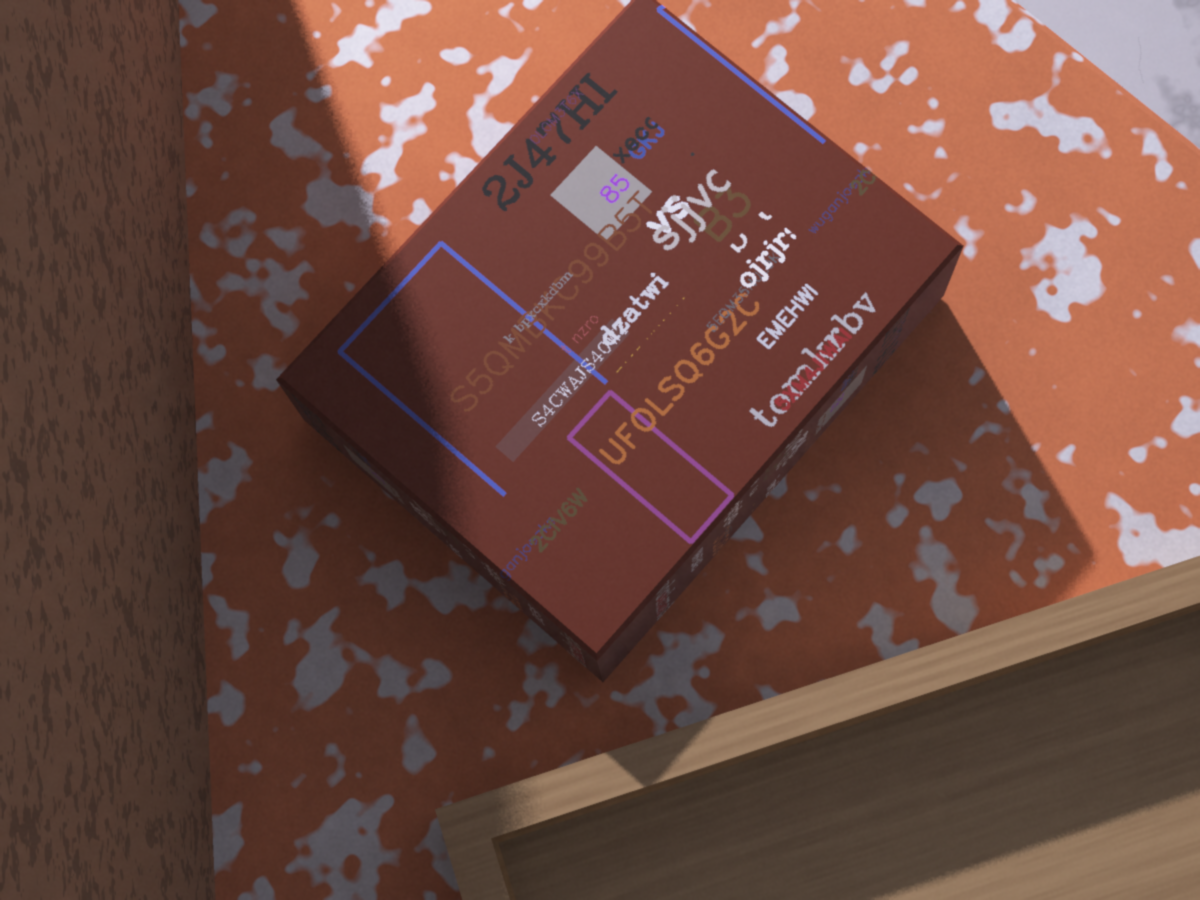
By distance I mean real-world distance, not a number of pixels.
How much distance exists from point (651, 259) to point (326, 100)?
0.076 meters

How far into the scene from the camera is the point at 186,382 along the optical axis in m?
0.366

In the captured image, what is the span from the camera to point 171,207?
366 millimetres

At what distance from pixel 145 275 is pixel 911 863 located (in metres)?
0.154

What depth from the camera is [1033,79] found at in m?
0.380

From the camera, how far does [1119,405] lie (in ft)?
1.199

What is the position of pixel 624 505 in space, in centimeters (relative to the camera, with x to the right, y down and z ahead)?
(0.4, 0.9, 33.6)

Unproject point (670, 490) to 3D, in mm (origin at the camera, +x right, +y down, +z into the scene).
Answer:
(11, 6, 336)

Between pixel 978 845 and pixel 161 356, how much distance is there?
0.153 meters

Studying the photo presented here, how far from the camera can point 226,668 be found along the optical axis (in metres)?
0.361

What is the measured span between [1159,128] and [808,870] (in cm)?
14.2

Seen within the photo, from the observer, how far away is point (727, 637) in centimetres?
35.9

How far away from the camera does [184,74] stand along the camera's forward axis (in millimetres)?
385

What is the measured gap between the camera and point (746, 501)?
34.5 cm

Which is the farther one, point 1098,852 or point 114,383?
point 1098,852

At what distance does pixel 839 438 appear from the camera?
0.366m

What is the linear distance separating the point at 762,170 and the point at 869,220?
19 millimetres

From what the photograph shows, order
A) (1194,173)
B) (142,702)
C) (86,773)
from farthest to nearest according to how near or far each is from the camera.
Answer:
(1194,173) → (142,702) → (86,773)

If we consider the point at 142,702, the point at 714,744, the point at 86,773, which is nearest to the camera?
the point at 86,773

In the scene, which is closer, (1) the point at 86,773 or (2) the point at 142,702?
(1) the point at 86,773

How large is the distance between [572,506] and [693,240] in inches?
1.86

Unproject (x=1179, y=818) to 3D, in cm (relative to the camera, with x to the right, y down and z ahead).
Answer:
(9.3, 5.9, 34.7)

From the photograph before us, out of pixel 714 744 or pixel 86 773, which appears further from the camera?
pixel 714 744
